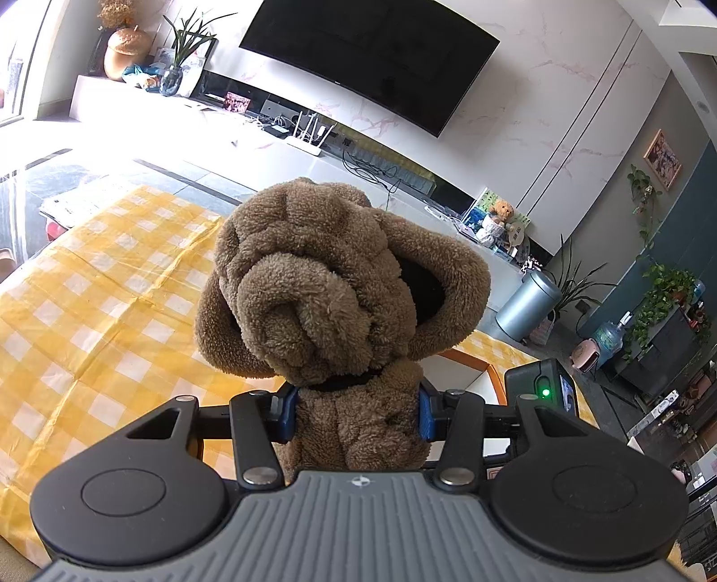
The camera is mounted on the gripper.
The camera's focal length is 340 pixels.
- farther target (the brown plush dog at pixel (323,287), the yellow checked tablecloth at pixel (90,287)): yellow checked tablecloth
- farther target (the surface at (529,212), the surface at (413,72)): surface at (529,212)
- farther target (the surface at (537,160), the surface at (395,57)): surface at (537,160)
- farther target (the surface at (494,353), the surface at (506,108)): surface at (506,108)
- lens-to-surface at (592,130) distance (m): 1.5
